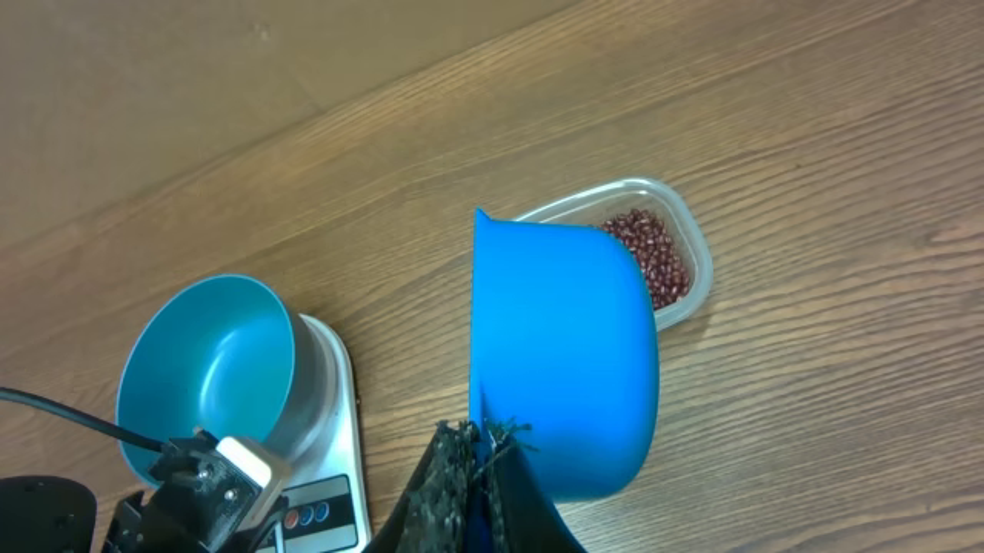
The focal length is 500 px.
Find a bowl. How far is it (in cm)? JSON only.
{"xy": [223, 377], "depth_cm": 45.7}
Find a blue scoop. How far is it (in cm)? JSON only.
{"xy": [592, 407], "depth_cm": 9.4}
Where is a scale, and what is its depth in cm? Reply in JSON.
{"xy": [323, 527], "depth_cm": 40.3}
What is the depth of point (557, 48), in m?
0.541
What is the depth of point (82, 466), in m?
0.516
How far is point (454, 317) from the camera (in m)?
0.456
